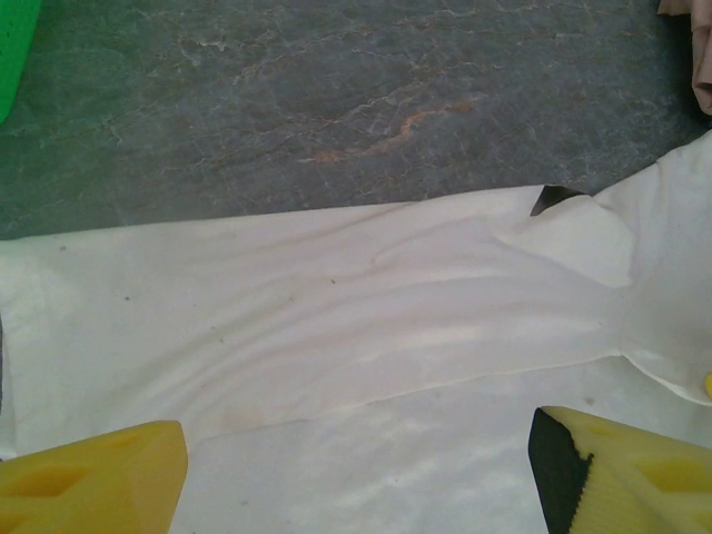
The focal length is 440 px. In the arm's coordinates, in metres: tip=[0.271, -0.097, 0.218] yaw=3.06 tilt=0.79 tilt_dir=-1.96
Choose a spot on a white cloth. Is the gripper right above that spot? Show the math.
White cloth: at (248, 325)
Where the gripper would land: (269, 409)
Gap right in the image ≈ -0.015 m
Gap up in the image ≈ 0.054 m
Image right, in the arm's axes = (cos(yaw), sin(yaw)) = (cos(3.06), sin(3.06)) = (-0.997, 0.082)
Image up, in the arm's axes = (-sin(yaw), cos(yaw)) = (-0.082, -0.997)
Move = gap right × image right + gap up × image up = -0.015 × (-0.997, 0.082) + 0.054 × (-0.082, -0.997) = (0.011, -0.055) m
New position = tip + move = (0.271, -0.097) + (0.011, -0.055) = (0.282, -0.152) m
Length of the move = √(0.011² + (-0.055)²) = 0.056 m
Lined up (within 0.02 m)? 0.056 ≥ 0.02, so no
